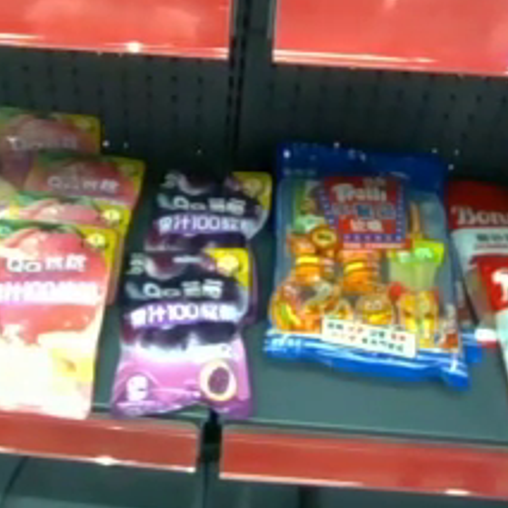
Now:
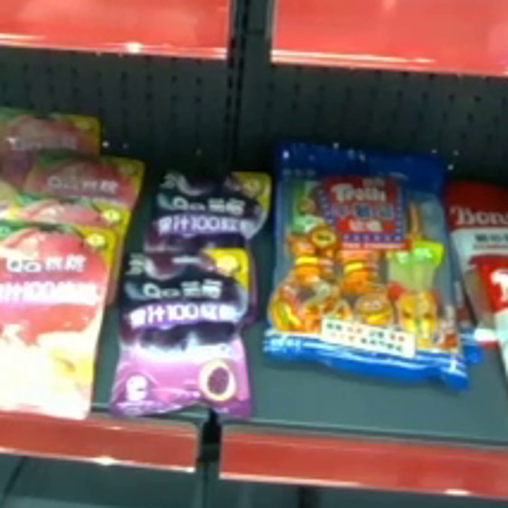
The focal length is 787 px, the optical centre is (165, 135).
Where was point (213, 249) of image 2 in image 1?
[214, 248]
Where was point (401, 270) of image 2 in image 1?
[402, 270]
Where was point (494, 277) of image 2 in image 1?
[495, 277]
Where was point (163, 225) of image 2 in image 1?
[164, 224]
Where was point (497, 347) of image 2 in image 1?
[498, 346]
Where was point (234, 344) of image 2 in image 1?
[235, 344]
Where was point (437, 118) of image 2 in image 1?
[438, 117]
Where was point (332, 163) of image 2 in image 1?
[333, 163]
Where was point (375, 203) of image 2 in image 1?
[376, 203]
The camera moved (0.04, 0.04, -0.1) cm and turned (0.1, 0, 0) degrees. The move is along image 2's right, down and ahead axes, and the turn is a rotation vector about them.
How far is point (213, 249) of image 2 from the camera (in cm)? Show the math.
In image 1: (214, 248)
Lens distortion: small
With the camera's turn undone = (214, 248) rotated by (-0.1, 0, 0) degrees = (214, 249)
Shift in x = 214 - 213 = 1 px, too small to triangulate
Depth ≈ 69.7 cm
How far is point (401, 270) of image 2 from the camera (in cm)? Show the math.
In image 1: (402, 270)
Lens distortion: small
With the camera's turn undone = (402, 270) rotated by (-0.1, 0, 0) degrees = (402, 271)
Shift in x = 402 - 401 = 1 px, too small to triangulate
Depth ≈ 66.6 cm
